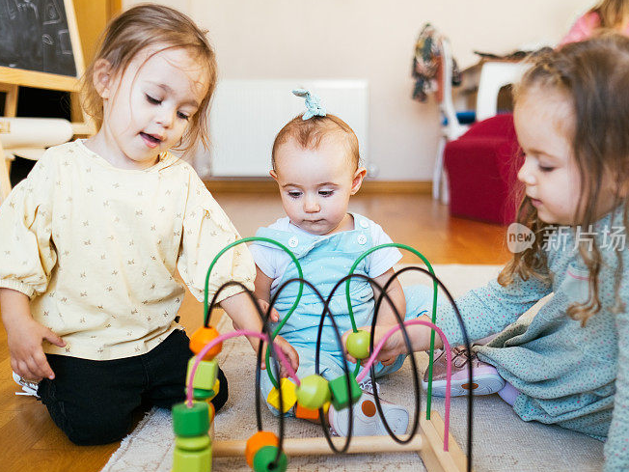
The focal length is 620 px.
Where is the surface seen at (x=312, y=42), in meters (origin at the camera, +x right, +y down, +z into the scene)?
(-0.02, -1.36, 4.37)

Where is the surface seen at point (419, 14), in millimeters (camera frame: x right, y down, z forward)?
(734, -1548, 4315)

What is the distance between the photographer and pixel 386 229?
9.41ft

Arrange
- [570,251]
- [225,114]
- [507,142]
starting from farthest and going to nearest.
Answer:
[225,114], [507,142], [570,251]

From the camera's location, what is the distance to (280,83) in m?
4.32

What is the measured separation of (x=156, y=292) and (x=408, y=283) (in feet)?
3.22

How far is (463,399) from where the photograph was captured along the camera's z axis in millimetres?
1093

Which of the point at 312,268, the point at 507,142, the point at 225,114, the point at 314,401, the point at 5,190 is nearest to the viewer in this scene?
the point at 314,401

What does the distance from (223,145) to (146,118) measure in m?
3.54

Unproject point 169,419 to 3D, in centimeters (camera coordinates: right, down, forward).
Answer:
(-24, 30, 101)

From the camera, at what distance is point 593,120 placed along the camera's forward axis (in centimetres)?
72

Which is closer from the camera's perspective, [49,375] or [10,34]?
[49,375]

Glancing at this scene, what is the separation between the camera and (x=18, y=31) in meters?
2.15

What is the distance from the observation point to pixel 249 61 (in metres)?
4.41

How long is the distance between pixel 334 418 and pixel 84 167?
55cm

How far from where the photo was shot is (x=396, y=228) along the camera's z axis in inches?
114

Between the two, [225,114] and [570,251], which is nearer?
[570,251]

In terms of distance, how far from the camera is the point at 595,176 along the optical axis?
2.41 ft

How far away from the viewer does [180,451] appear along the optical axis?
64 centimetres

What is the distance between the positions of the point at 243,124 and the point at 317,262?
340 centimetres

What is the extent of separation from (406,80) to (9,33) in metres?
2.90

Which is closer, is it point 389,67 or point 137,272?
point 137,272

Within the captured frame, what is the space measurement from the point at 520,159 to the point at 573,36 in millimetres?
1977
